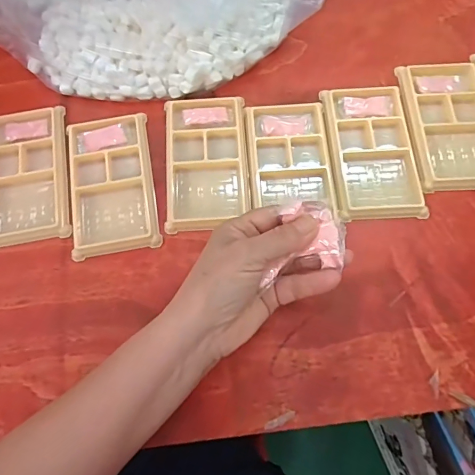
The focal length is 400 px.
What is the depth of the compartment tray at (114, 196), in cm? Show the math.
Edges: (99, 120), (116, 252)
Physical size ≈ 12.7 cm
Size in the image = √((116 − 99)² + (252 − 120)²) = 133 px
Depth = focal length × physical size ÷ size in the image = 400 × 12.7 ÷ 133 = 38.2 cm
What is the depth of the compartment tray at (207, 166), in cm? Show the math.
Edges: (201, 98), (208, 230)
Physical size ≈ 12.7 cm
Size in the image = √((208 − 201)² + (230 − 98)²) = 132 px
Depth = focal length × physical size ÷ size in the image = 400 × 12.7 ÷ 132 = 38.5 cm
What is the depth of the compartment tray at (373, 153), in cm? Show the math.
Edges: (362, 88), (385, 218)
Physical size ≈ 12.8 cm
Size in the image = √((385 − 362)² + (218 − 88)²) = 132 px
Depth = focal length × physical size ÷ size in the image = 400 × 12.8 ÷ 132 = 38.8 cm
